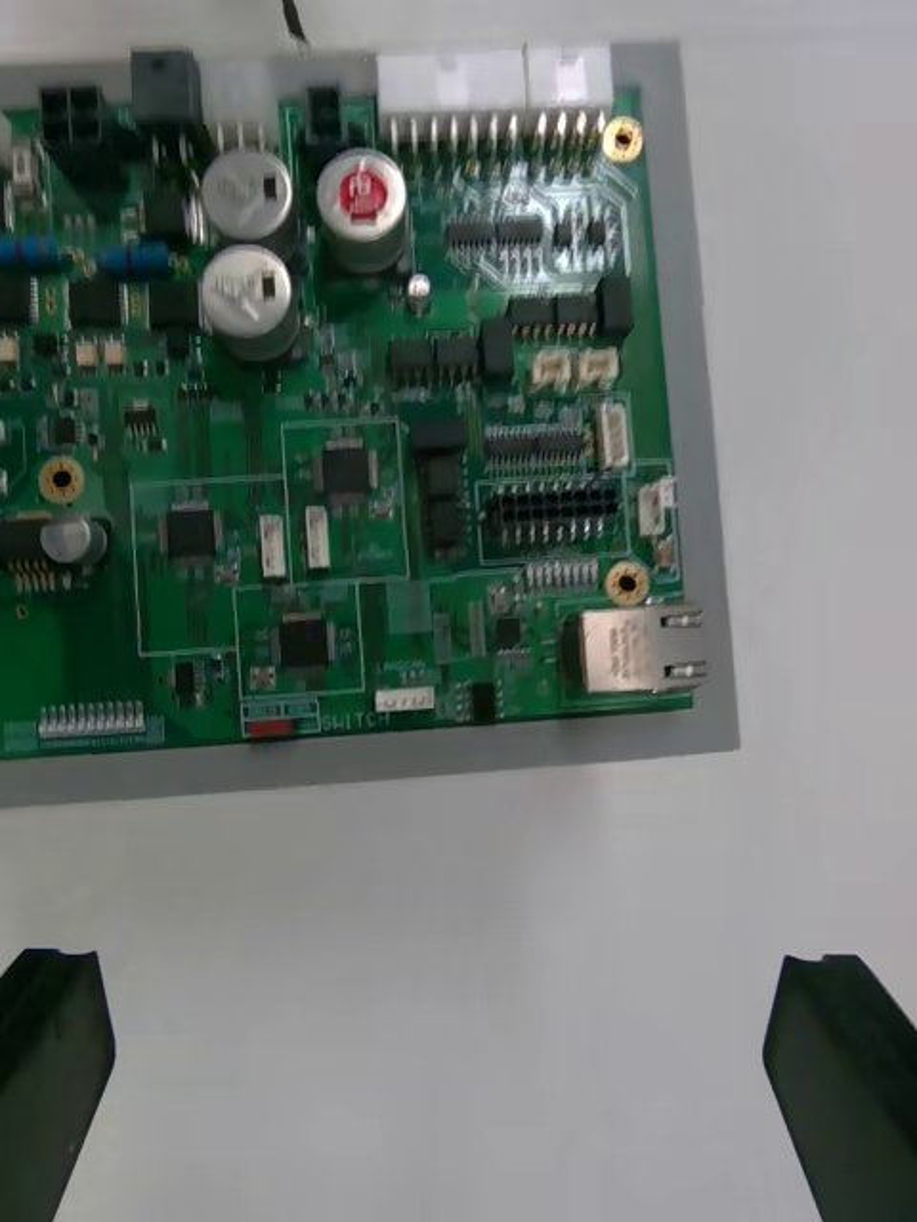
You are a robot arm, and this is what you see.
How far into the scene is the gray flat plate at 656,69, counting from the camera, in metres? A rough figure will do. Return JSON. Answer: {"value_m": 0.17}
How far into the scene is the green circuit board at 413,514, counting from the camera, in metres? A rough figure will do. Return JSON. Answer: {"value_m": 0.16}
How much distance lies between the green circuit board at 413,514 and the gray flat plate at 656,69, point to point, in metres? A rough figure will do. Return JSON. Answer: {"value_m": 0.12}
